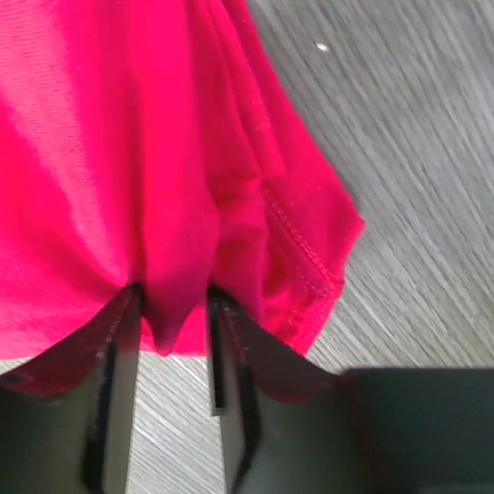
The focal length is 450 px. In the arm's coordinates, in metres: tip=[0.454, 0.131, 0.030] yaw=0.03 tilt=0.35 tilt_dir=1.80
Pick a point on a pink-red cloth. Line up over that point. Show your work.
Pink-red cloth: pixel (43, 139)
Going straight down, the gripper lands at: (176, 298)
Offset right in the picture ~ -0.035 m
Offset up in the picture ~ 0.053 m
Picture right, in the arm's axes = (cos(yaw), sin(yaw)) = (cos(0.03), sin(0.03)) = (1.000, 0.030)
Picture up, in the arm's axes = (-sin(yaw), cos(yaw)) = (-0.030, 1.000)
Move = offset right * picture right + offset up * picture up = -0.035 * (1.000, 0.030) + 0.053 * (-0.030, 1.000) = (-0.037, 0.052) m
Target = tip + move = (0.454, 0.131) + (-0.037, 0.052) = (0.417, 0.183) m
Distance to move = sqrt((-0.037)**2 + 0.052**2) = 0.064 m
Lined up already (within 0.02 m)? 0.064 >= 0.02, so no
